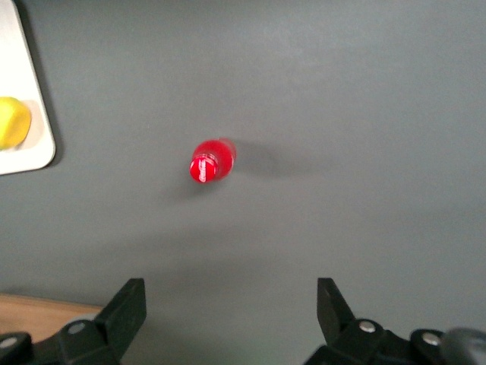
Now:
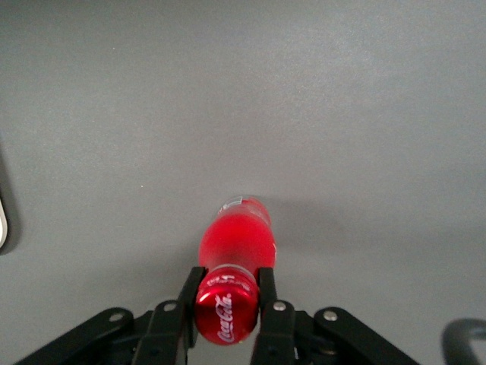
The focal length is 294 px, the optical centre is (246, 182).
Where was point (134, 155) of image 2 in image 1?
[143, 105]
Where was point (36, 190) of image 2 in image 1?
[75, 124]
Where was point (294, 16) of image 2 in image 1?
[255, 19]
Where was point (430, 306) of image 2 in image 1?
[328, 214]
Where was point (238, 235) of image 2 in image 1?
[206, 147]
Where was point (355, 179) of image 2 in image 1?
[287, 131]
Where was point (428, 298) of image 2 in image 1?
[327, 209]
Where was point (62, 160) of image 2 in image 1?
[94, 105]
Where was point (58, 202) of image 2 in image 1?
[90, 134]
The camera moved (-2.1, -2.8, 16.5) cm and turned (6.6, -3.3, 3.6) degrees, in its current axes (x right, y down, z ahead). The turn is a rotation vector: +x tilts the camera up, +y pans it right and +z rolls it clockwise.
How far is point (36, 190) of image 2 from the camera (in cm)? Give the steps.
Same point in image 1: (75, 124)
Lens distortion: small
With the camera's turn undone = (75, 124) rotated by (-6.6, 3.3, -3.6) degrees = (97, 170)
Shift in x = 97 − 36 = 61 px
Pixels from centre = 97 − 246 = -149 px
Depth = (focal length × move right − pixels from centre × move ahead) ÷ shift = (294 × (-2.1) − (-149) × 16.5) ÷ 61 = (-617.4 − (-2458.5)) ÷ 61 = 1841.1 ÷ 61 = 30.2 cm
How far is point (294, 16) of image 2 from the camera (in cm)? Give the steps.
Same point in image 1: (255, 19)
Lens distortion: small
With the camera's turn undone = (255, 19) rotated by (-6.6, 3.3, -3.6) degrees = (262, 60)
Shift in y = 60 − 16 = 44 px
Pixels from centre = 60 − 182 = -122 px
Depth = (focal length × move down − pixels from centre × move ahead) ÷ shift = (294 × (-2.8) − (-122) × 16.5) ÷ 44 = (-823.2 − (-2013)) ÷ 44 = 1189.8 ÷ 44 = 27.0 cm
